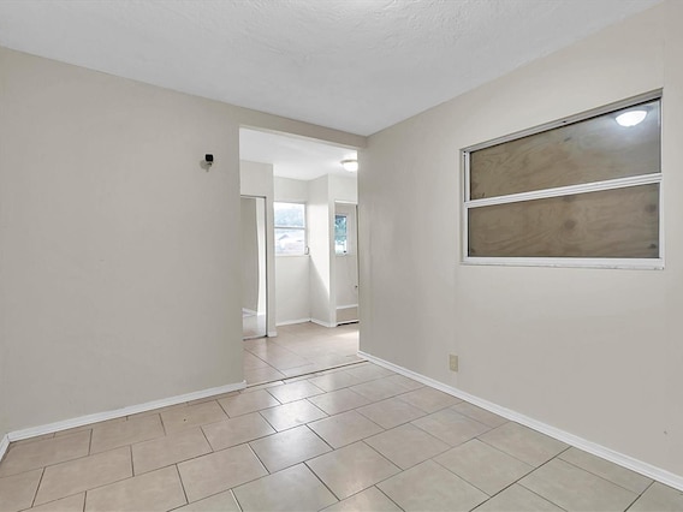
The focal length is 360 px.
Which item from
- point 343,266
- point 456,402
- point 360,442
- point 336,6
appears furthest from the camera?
point 343,266

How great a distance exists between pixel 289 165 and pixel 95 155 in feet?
9.33

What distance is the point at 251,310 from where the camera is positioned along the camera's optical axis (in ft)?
20.9

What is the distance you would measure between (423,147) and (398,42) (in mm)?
1188

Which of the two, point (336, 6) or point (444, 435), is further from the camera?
point (444, 435)

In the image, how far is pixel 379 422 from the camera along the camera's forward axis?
8.37ft

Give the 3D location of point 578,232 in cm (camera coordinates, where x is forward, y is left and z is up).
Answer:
(222, -151, 15)

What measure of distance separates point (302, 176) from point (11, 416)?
4.50m

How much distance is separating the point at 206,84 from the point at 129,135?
69cm

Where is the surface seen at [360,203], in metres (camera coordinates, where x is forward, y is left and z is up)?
(4.12, -0.22, 0.60)

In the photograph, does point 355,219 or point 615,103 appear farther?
point 355,219

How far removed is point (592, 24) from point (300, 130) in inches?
95.3

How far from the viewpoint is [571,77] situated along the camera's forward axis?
2189mm

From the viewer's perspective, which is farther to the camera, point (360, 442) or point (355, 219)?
point (355, 219)

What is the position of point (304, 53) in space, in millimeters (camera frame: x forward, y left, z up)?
(2342, 232, 1311)

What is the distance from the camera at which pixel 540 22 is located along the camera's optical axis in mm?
1972

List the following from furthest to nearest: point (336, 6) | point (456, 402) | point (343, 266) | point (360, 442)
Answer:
1. point (343, 266)
2. point (456, 402)
3. point (360, 442)
4. point (336, 6)

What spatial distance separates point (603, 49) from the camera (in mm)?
2031

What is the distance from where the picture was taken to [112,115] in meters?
2.70

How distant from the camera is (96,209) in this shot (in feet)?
8.73

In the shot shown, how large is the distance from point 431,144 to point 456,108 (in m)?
0.36

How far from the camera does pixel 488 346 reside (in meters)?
2.71

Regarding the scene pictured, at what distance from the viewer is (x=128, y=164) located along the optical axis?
109 inches
